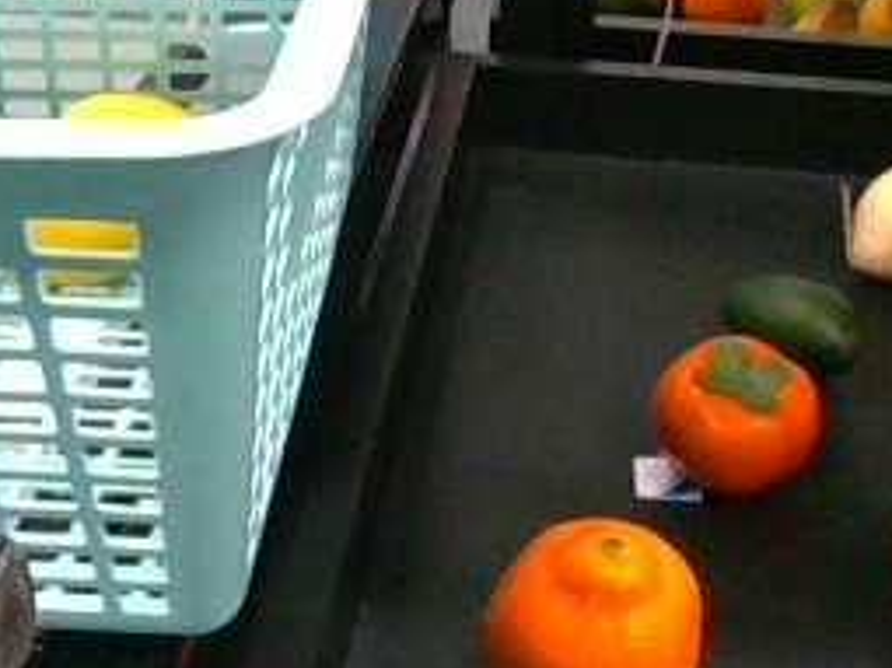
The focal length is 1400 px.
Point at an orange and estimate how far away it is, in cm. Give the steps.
Pixel: (592, 634)
Edges: (480, 633), (704, 633)
Apparent span = 704 − 480 = 224 px
Physical span ≈ 8.9 cm
Depth = focal length × physical span ÷ apparent span = 1400 × 8.9 ÷ 224 = 55.6 cm
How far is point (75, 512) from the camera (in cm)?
37.6
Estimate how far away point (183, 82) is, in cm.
64.7
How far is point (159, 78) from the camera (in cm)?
64.6
